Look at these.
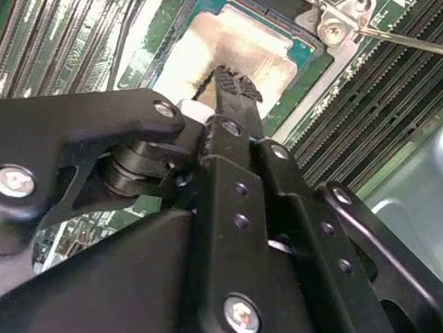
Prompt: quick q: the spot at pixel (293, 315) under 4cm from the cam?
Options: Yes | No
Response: No

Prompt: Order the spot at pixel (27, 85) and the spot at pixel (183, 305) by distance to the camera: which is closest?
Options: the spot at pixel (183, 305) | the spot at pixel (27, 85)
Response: the spot at pixel (183, 305)

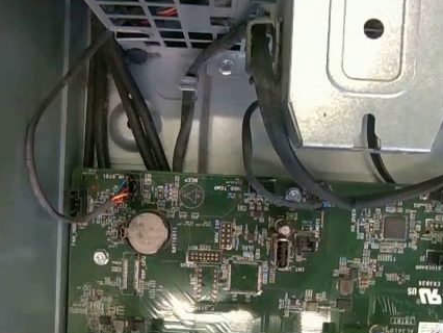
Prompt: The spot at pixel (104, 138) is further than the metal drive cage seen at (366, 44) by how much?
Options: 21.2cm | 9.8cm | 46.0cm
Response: 9.8cm

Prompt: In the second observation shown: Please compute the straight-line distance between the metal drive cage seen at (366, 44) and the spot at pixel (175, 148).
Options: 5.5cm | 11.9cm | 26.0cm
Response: 11.9cm

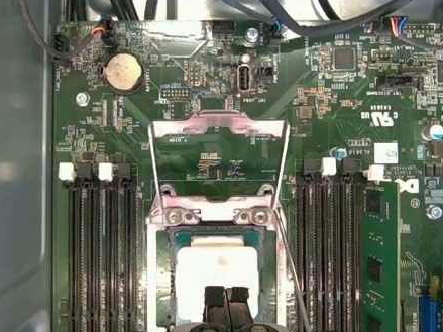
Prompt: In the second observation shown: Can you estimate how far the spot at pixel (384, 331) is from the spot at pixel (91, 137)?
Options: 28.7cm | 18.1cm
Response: 18.1cm

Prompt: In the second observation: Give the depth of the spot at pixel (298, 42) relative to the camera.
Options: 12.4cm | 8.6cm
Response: 12.4cm

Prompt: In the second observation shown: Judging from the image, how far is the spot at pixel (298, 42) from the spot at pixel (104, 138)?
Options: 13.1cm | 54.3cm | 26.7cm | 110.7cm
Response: 13.1cm

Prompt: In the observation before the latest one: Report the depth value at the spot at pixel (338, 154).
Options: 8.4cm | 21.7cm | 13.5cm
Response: 21.7cm

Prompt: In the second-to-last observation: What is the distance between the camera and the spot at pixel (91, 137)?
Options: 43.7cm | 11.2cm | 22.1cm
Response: 22.1cm

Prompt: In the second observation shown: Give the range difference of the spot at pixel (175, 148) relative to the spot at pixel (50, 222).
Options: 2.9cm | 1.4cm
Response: 2.9cm

